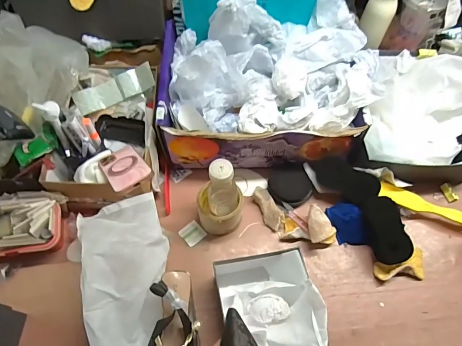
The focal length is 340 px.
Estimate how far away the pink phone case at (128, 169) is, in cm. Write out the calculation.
Edges: (106, 179), (143, 158)
Physical span ≈ 7.7 cm
Span in pixels = sqrt((143 - 106)^2 + (179 - 158)^2) = 43 px
Distance = focal length * physical span / span in pixels = 340 * 7.7 / 43 = 60.9 cm
